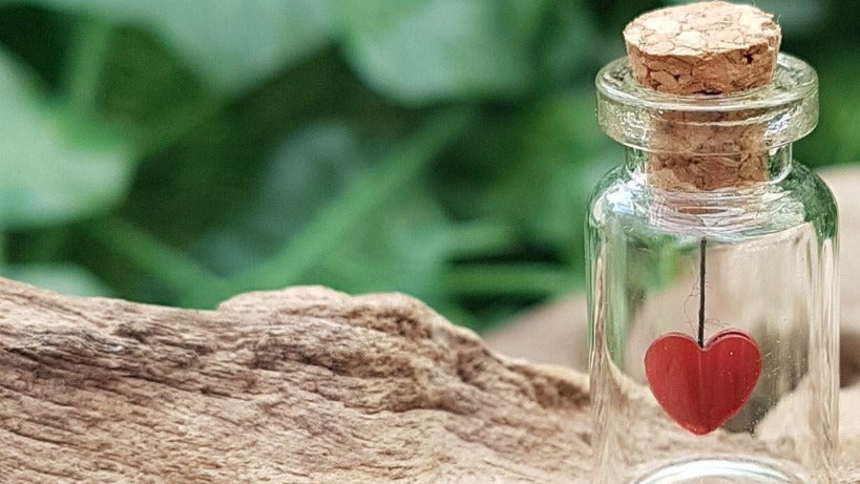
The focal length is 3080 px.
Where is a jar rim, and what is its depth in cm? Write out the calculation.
Pixel: (712, 114)
Endpoints: (596, 108), (819, 104)
Size in the image = sqrt((819 - 596)**2 + (108 - 104)**2) = 223 px
True size ~ 1.1 cm
Depth = focal length * true size / size in the image = 3080 * 1.1 / 223 = 15.2 cm
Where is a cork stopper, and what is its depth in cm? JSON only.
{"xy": [704, 72], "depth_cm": 14.2}
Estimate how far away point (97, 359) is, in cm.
14.4
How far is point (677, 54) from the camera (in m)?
0.142
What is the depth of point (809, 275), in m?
0.158
